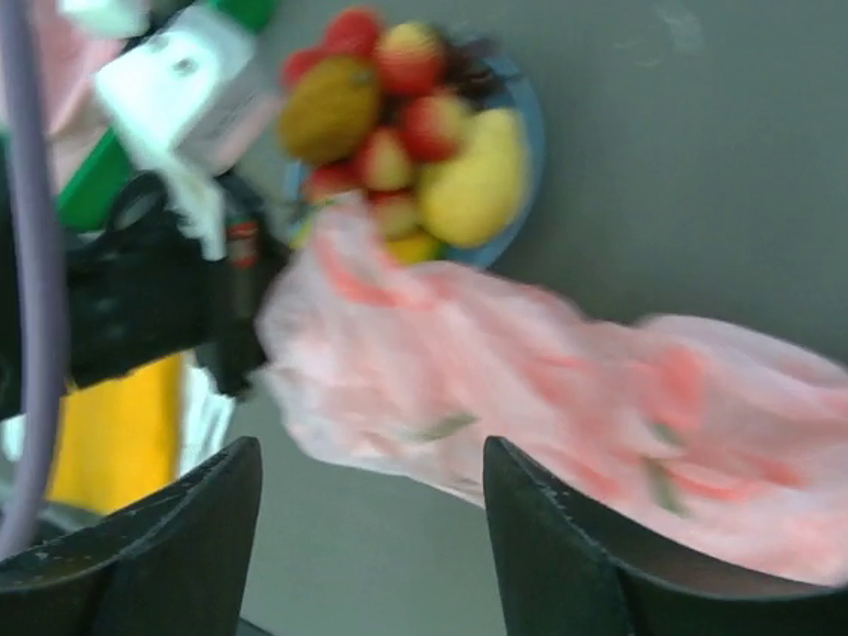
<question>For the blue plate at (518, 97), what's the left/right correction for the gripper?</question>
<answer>9.6 cm to the right</answer>
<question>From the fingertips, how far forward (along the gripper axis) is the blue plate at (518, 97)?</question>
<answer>32.2 cm</answer>
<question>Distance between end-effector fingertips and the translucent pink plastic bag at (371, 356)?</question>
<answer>9.7 cm</answer>
